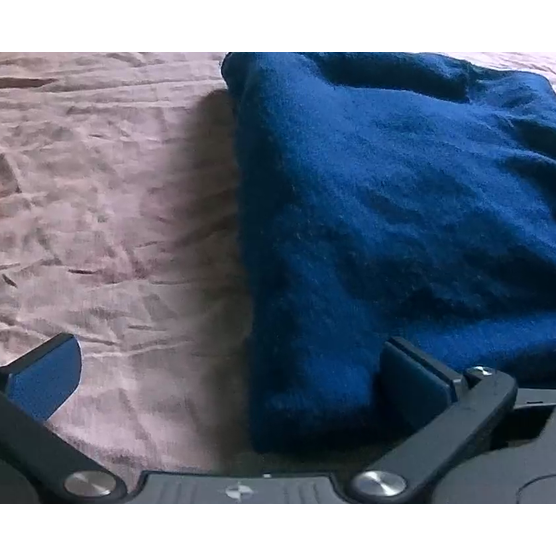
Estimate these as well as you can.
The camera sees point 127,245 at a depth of 0.212 m.
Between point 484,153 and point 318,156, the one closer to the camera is point 318,156.
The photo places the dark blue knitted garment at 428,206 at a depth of 0.197 m.
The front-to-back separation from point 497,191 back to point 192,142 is 0.066 m.
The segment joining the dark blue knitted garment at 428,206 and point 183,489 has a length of 0.164 m.
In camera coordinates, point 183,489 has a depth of 0.063 m.
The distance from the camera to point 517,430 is 0.094 m.
